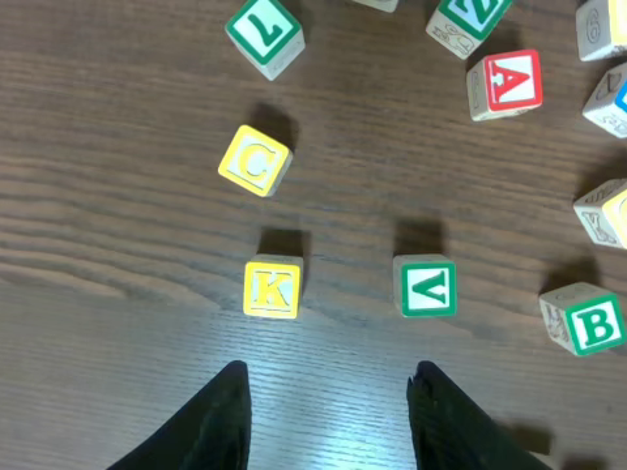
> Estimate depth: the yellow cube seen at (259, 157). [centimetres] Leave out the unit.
22.7
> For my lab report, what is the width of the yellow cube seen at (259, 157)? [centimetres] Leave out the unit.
3.3
